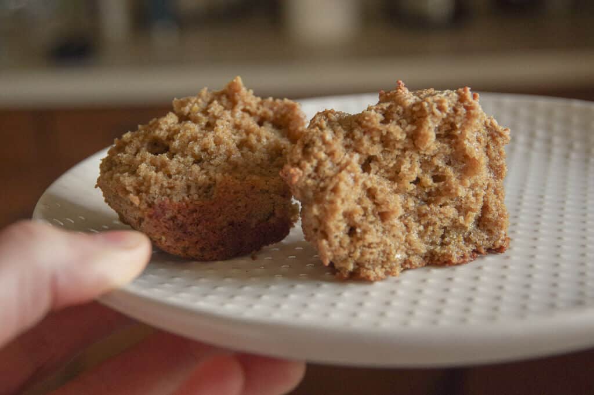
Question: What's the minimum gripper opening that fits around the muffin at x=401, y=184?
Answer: About 5.6cm.

